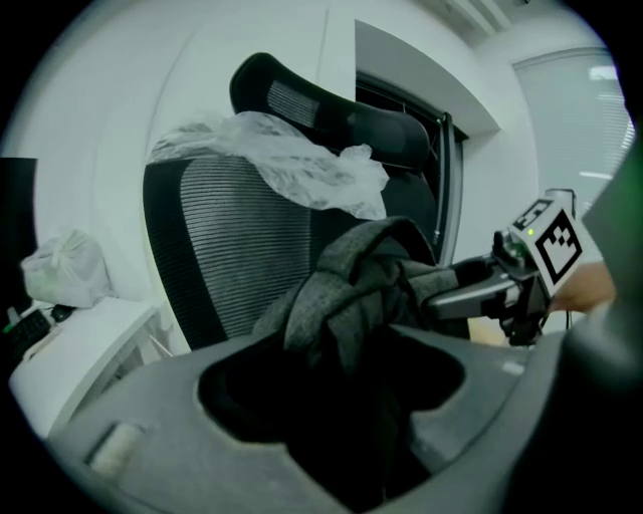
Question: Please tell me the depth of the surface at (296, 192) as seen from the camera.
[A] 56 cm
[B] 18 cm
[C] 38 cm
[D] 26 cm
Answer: [B]

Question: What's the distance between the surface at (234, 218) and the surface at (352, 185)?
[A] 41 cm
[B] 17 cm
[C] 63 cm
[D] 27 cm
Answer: [B]

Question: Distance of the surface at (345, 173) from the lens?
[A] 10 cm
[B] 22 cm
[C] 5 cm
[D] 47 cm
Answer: [B]

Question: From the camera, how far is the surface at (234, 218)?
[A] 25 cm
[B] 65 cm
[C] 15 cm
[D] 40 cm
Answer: [C]

